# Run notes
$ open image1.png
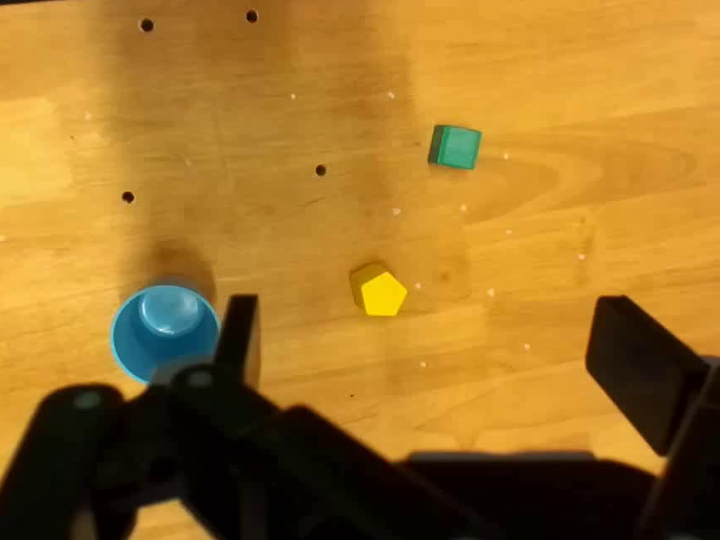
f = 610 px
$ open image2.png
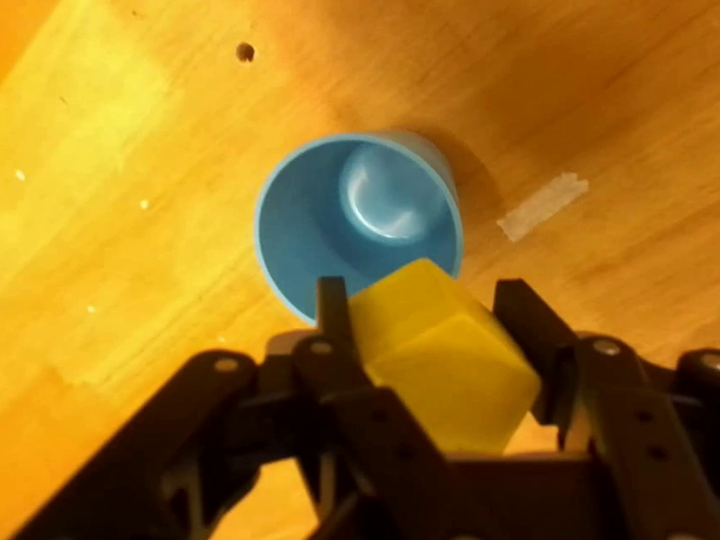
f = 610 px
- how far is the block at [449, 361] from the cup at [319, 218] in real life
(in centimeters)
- ~14.6 cm
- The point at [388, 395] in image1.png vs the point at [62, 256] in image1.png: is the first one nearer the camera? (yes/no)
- no
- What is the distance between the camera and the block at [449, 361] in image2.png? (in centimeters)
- ~14.0 cm
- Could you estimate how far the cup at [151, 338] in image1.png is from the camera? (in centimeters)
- ~51.9 cm
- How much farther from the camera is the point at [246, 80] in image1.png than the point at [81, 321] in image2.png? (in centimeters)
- 11.6 cm
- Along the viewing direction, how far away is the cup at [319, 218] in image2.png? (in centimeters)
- ~27.4 cm
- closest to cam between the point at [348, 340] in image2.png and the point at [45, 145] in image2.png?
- the point at [348, 340] in image2.png
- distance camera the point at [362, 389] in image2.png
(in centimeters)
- ~10.3 cm
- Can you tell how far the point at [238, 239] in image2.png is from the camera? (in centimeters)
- ~32.2 cm
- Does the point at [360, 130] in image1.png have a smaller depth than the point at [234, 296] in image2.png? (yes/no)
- no
